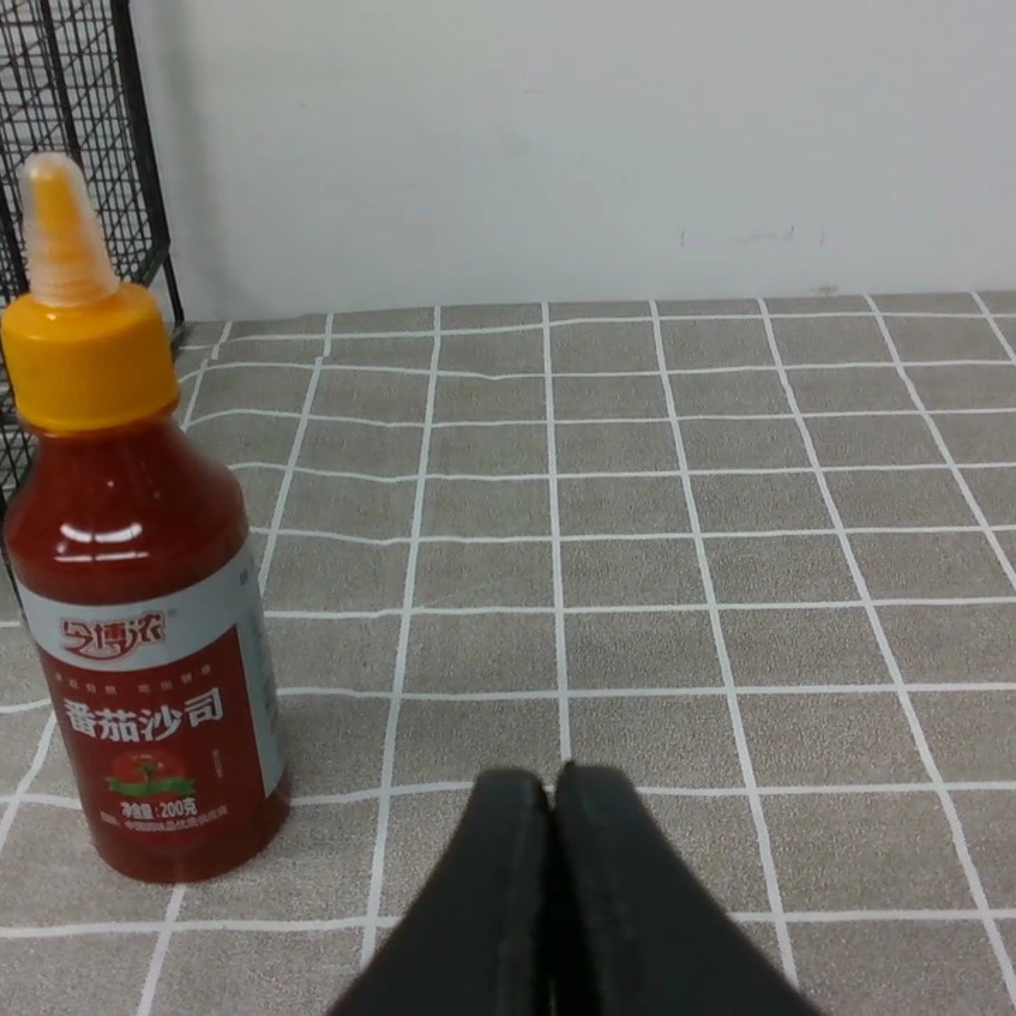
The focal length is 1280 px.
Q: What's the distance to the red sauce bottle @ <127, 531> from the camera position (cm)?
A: About 27.3 cm
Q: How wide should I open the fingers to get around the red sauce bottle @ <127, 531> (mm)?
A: About 51 mm
